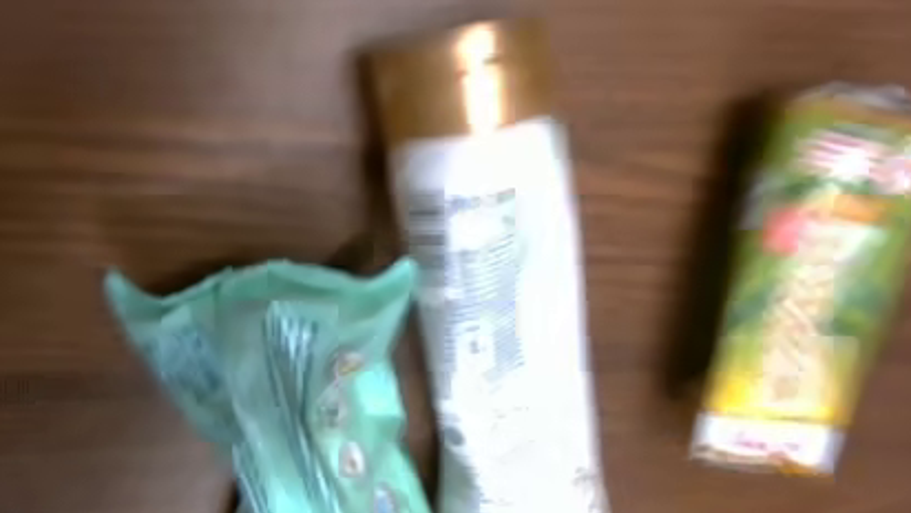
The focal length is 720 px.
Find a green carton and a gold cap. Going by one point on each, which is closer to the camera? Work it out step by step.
Green carton: at (814, 275), depth: about 24.1 cm
Gold cap: at (467, 82), depth: about 18.0 cm
Depths: 18.0 < 24.1
Closer: gold cap
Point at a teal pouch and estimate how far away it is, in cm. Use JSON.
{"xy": [299, 419], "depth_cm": 17.8}
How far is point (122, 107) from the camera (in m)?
0.19
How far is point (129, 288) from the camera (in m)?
0.19
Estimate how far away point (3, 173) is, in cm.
18.8
